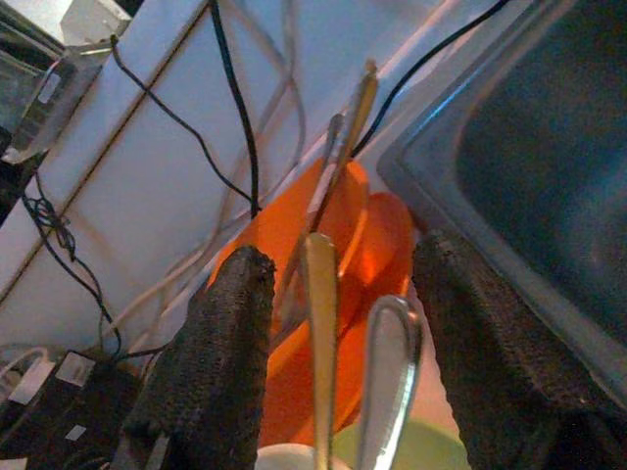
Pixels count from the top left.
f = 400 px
Less than 100 millimetres between the lens and pixel (505,315)?
yes

Pixel (385,200) or pixel (334,47): which one is nearer the camera?
pixel (385,200)

Check if pixel (237,366) is closer to camera than pixel (215,105).
yes

i need the depth for pixel (456,289)
Roughly is fine. Don't use digits.
eighty millimetres

How far into the scene is pixel (256,318), counting from the camera? Roughly is fine. Don't use digits.
eighty-five millimetres

Between pixel (385,200) and pixel (505,315), how far is it? Roughly is fine. Don't use digits.
two hundred fifty-two millimetres

